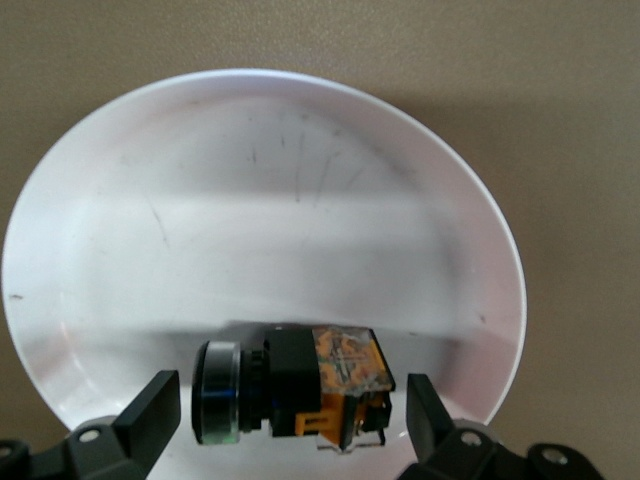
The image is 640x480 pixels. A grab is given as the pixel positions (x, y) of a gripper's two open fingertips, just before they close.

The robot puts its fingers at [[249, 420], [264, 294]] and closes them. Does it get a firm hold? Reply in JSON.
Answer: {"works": true}

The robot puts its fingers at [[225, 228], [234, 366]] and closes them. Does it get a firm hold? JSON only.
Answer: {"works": false, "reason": "finger_hits_object"}

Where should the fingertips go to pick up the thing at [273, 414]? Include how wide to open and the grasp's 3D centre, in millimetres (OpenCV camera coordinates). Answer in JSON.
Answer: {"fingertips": [[188, 373], [412, 368]], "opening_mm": 90, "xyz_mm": [-9, 52, 154]}

